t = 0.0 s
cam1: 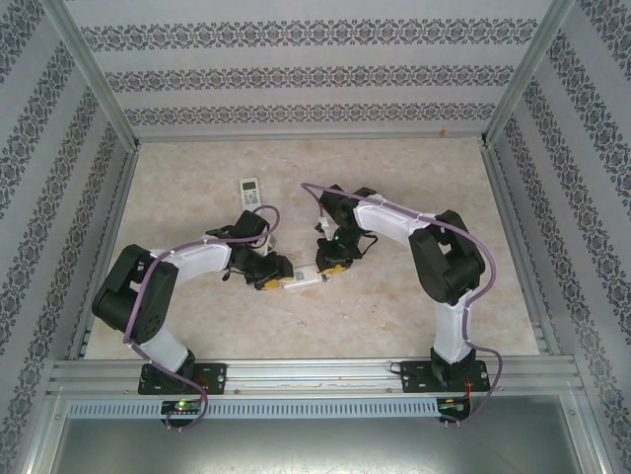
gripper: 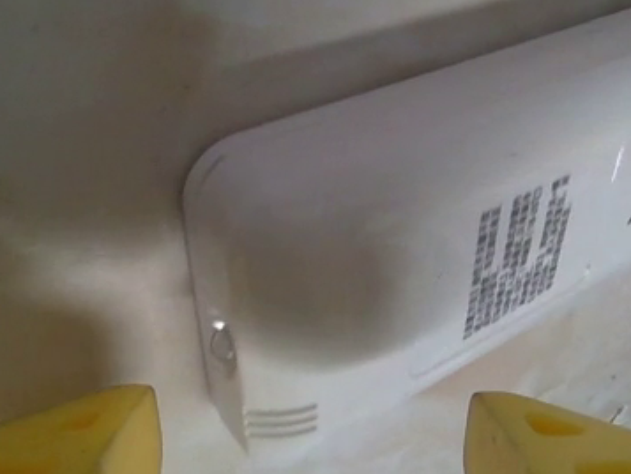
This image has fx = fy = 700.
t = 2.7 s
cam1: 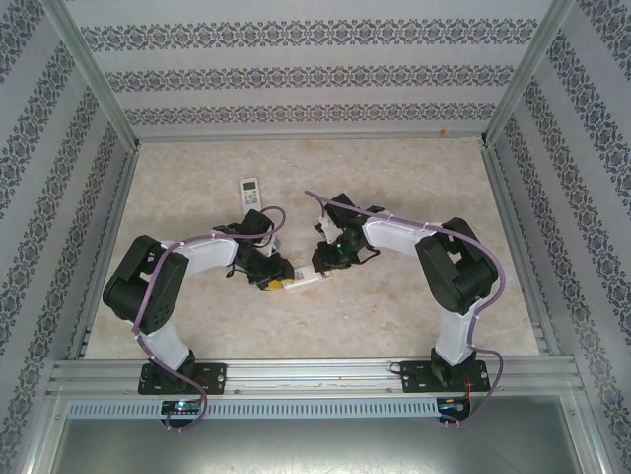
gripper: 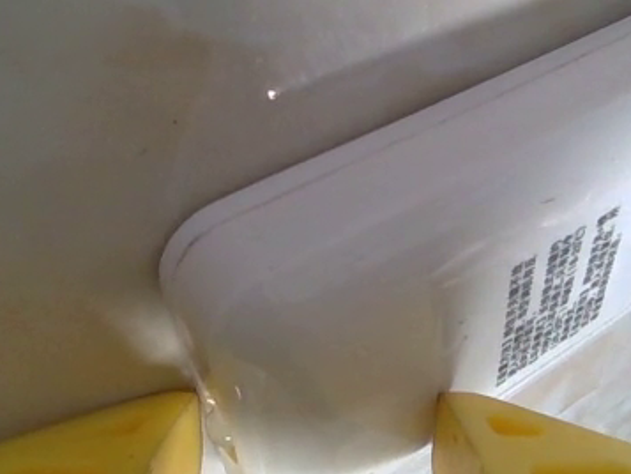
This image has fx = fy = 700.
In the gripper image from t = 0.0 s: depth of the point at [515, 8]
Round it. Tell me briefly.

Somewhere near 11 centimeters.

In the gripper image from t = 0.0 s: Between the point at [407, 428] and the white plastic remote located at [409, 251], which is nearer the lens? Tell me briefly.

The white plastic remote located at [409, 251], I think.

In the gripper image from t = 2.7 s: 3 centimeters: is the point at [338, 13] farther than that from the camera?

Yes.

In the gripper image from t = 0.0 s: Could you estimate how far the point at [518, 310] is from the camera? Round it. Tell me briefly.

12 centimeters.

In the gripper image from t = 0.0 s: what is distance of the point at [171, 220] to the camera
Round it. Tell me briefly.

9 centimeters from the camera.

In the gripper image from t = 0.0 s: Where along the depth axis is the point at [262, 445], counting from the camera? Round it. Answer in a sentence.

I'd estimate 10 centimeters.

